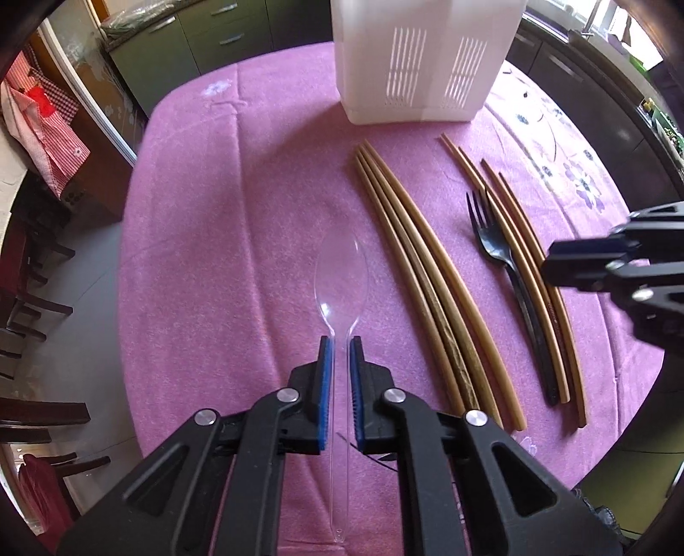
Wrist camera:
(1) Compute the depth of pixel column 343, row 203 in camera coordinates. [inches] Tell me briefly.
Solution: 6.8 inches or so.
(2) I need to know: is pixel column 398, row 275 over 12 inches from the camera?
Solution: no
(3) how far apart pixel column 163, row 294 and pixel column 343, row 203
[inches] Tell me briefly.
Solution: Close to 5.6 inches.
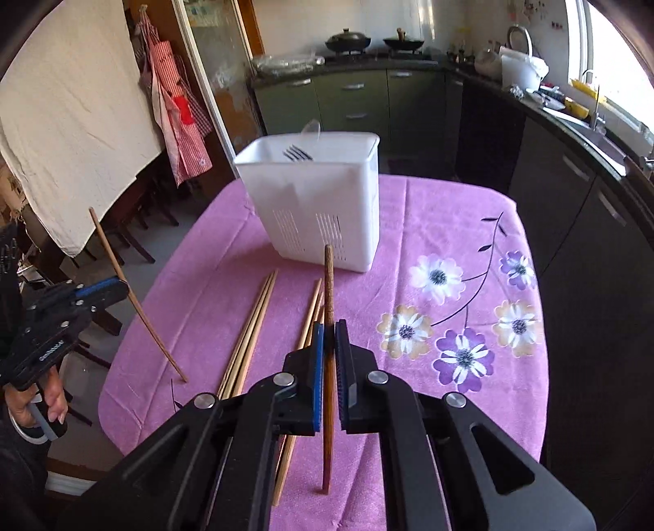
(4) Compute the depth of pixel column 184, row 277 in camera coordinates. [inches] Tell me briefly.
Solution: 14.3 inches or so.
(5) I need to know: is pixel column 499, row 292 over 6 inches from the camera?
Solution: yes
(6) how far apart pixel column 499, row 292 and pixel column 481, row 98
[inches] Tell me briefly.
Solution: Close to 46.3 inches.
